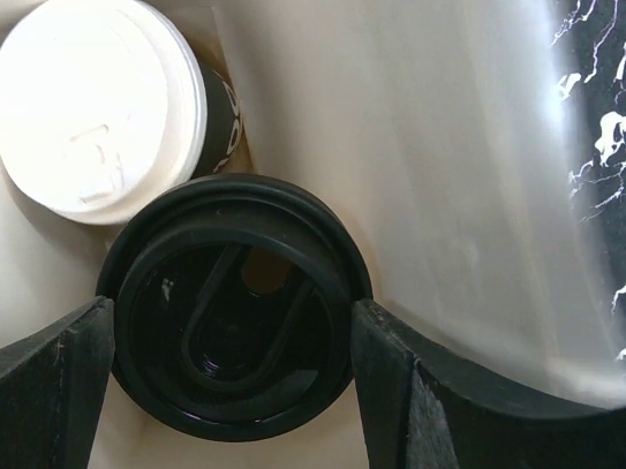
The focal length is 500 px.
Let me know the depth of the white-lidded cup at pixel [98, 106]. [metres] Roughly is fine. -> I'd estimate 0.18 m.
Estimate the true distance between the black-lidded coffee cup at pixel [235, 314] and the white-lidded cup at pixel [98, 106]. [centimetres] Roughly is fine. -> About 9 cm.
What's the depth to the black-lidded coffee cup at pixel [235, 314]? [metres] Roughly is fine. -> Somewhere near 0.15 m.
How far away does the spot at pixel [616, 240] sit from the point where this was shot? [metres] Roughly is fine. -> Around 0.41 m.
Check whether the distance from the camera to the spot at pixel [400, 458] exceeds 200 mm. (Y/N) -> N
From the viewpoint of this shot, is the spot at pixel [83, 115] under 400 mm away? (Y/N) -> Y
